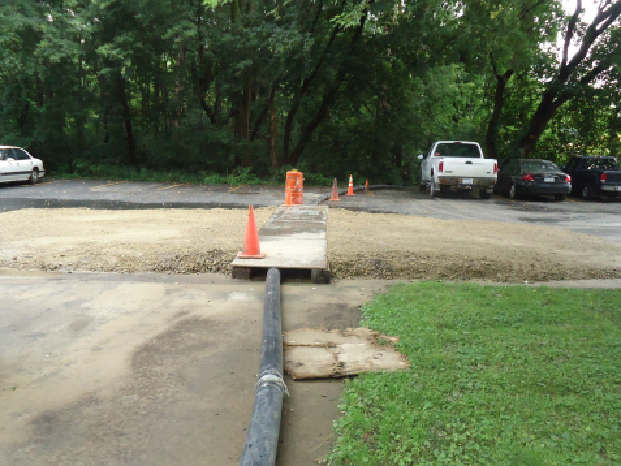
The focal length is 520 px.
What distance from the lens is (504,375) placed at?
3806 mm

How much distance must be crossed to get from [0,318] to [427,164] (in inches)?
659

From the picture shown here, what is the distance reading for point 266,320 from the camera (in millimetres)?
4407

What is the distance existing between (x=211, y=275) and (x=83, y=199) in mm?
10144

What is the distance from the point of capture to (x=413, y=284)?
6364 mm

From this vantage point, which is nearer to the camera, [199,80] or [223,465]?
[223,465]

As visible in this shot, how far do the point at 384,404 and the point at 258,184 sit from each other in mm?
19573

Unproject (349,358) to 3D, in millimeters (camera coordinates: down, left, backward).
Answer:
(1009, -312, -4173)

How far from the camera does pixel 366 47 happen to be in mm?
21673

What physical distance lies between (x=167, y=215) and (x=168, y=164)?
46.1 feet

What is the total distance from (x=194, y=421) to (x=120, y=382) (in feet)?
2.74

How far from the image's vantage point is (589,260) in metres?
7.84

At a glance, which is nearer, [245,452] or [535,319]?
[245,452]

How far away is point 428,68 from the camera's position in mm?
21671

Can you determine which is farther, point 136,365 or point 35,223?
point 35,223

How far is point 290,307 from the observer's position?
18.1ft

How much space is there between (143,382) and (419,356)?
2128 mm

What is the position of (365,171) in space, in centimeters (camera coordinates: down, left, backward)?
(-310, -274, -2603)

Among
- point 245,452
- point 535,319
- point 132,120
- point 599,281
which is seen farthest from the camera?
point 132,120

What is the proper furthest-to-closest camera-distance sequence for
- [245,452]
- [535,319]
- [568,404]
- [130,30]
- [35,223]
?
[130,30] > [35,223] > [535,319] > [568,404] > [245,452]

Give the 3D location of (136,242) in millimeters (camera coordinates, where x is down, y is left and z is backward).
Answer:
(159, 2845, -8379)

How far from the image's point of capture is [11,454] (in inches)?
114

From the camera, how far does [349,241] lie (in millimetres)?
8603
